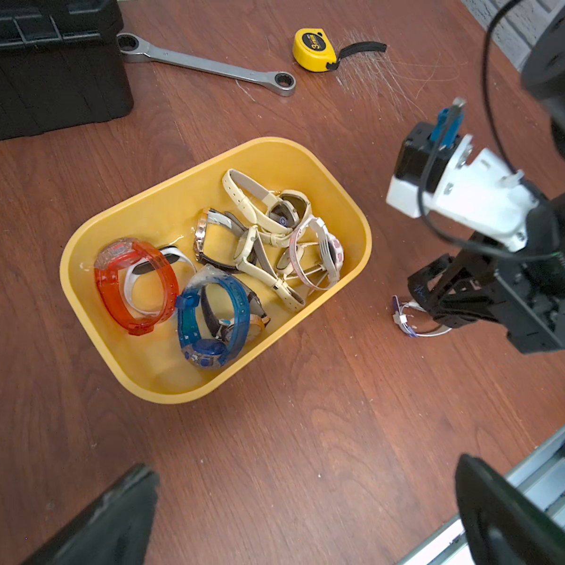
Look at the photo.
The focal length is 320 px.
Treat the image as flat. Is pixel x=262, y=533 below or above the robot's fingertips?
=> Pixel x=262, y=533 appears below the robot's fingertips in the image.
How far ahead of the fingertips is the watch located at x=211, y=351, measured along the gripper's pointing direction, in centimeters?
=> The approach depth from the fingertips to the watch located at x=211, y=351 is about 15.3 cm.
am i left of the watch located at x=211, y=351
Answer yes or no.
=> no
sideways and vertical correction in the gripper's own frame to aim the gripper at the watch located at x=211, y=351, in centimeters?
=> The sideways and vertical offset from the gripper's axis to the watch located at x=211, y=351 is 8.5 cm to the left and 7.9 cm down.
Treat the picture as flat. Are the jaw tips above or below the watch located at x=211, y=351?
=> In the picture, the jaw tips are below the watch located at x=211, y=351.
